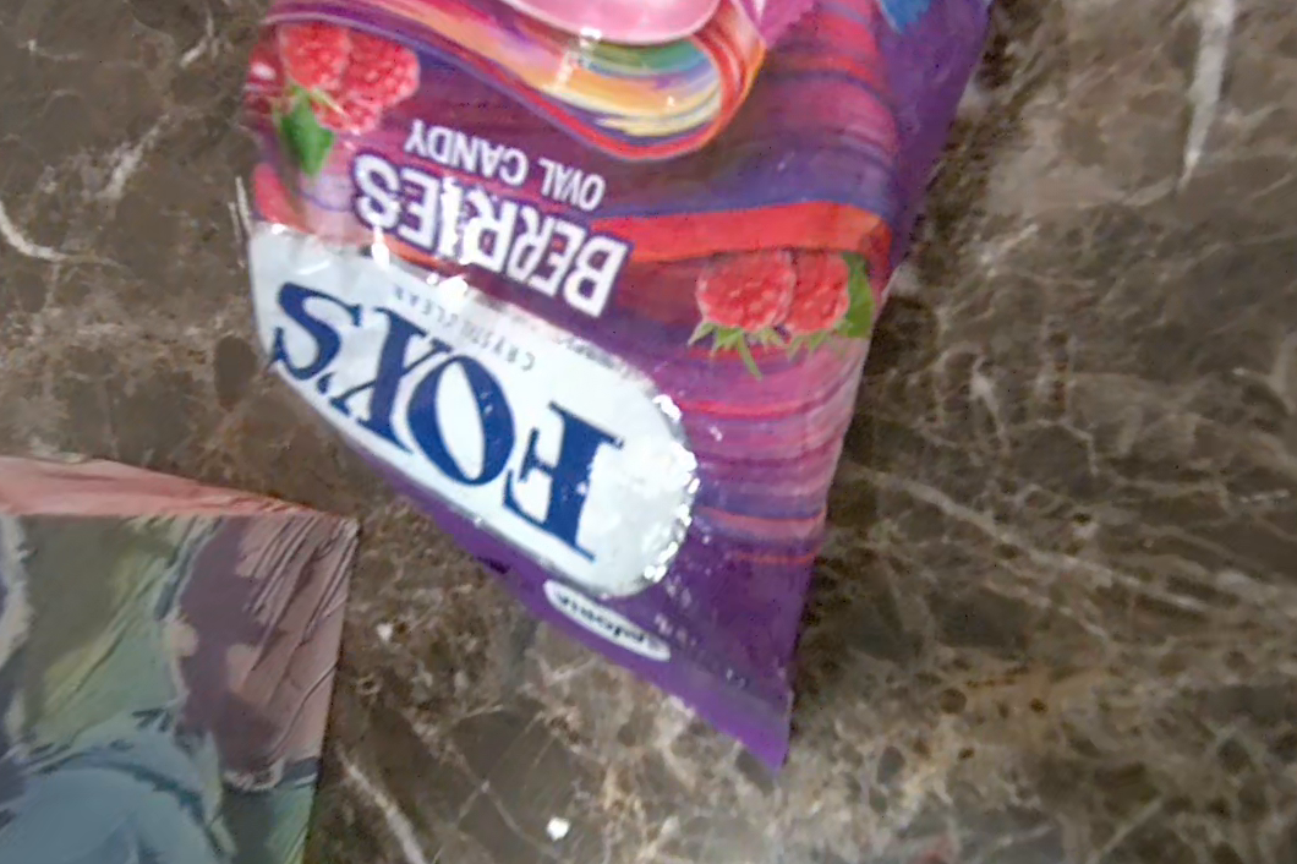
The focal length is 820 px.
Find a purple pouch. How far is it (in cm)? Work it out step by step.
Position in the image: (595, 220)
Edge pixels: (267, 14), (906, 241)
Size in pixels = sqrt((906 - 267)**2 + (241 - 14)**2) = 678 px
Physical size ~ 10.7 cm
Depth = focal length * physical size / size in pixels = 820 * 10.7 / 678 = 12.9 cm
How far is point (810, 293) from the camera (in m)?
0.11
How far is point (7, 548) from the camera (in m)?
0.12
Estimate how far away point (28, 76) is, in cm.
26.3
